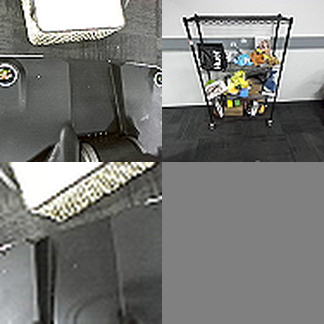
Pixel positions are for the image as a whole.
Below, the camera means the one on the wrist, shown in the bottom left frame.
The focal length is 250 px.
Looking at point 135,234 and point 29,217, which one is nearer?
point 135,234

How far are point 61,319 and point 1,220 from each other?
581mm

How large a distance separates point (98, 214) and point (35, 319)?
393mm

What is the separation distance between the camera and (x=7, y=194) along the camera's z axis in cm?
98.2

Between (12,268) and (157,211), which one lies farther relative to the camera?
(12,268)

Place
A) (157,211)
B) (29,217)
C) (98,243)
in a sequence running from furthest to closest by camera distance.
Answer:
(29,217), (98,243), (157,211)

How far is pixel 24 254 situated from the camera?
57.7 cm

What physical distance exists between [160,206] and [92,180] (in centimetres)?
27.8

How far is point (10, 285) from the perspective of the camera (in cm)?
58.3

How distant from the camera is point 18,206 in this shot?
95.1 centimetres

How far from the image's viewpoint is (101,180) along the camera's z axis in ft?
2.231

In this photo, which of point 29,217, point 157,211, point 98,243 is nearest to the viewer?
point 157,211

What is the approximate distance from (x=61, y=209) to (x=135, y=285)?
0.401 metres

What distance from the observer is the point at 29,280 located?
556mm

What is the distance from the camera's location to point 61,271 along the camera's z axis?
56.5 centimetres

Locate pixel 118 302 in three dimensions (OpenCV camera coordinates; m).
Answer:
(0.073, 0.117, 0.484)

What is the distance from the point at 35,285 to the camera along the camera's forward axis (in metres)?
0.547

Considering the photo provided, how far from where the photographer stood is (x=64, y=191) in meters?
0.663

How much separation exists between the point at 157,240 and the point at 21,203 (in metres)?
0.647

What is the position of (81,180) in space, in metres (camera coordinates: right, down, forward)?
(0.001, -0.161, 0.642)

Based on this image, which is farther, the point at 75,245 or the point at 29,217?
the point at 29,217

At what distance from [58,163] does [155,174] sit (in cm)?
28.0

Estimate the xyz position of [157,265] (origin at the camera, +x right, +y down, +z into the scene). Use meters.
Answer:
(0.132, 0.039, 0.418)
